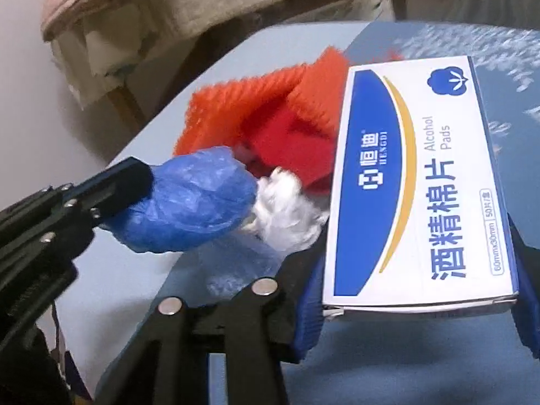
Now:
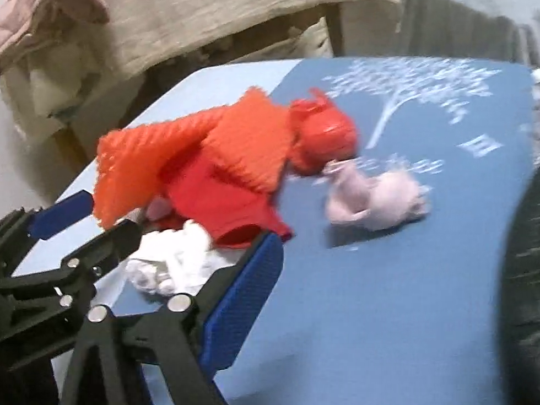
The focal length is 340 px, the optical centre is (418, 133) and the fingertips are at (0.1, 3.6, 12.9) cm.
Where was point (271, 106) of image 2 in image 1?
[349, 65]
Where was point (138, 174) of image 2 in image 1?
[225, 126]
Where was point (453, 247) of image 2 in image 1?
[517, 201]
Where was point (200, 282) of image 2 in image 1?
[288, 225]
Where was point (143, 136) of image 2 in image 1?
[235, 91]
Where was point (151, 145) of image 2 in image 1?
[242, 98]
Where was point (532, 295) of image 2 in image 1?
out of view
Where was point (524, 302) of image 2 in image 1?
out of view
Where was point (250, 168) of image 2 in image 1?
[333, 121]
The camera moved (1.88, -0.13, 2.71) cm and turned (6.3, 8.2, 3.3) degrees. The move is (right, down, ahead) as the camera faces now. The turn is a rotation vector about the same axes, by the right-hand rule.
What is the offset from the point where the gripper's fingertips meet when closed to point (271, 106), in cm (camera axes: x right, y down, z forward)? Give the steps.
Same point in image 1: (349, 65)
Lens distortion: too large to triangulate
Estimated depth ~ 30.9 cm
Right of the camera ~ -14.4 cm
Down from the camera ~ -2.7 cm
From the fingertips = (right, down, depth) - fingertips = (-14.4, -2.7, 30.9) - (0.1, 3.6, 12.9) = (-14.5, -6.3, 18.0) cm
Between the fingers? no
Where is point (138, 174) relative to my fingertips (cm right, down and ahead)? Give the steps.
Same point in image 1: (225, 126)
Lens distortion: too large to triangulate
Estimated depth ~ 17.1 cm
Right of the camera ~ -19.2 cm
Down from the camera ~ 2.8 cm
From the fingertips = (right, down, depth) - fingertips = (-19.2, 2.8, 17.1) - (0.1, 3.6, 12.9) = (-19.3, -0.8, 4.2) cm
Between the fingers? no
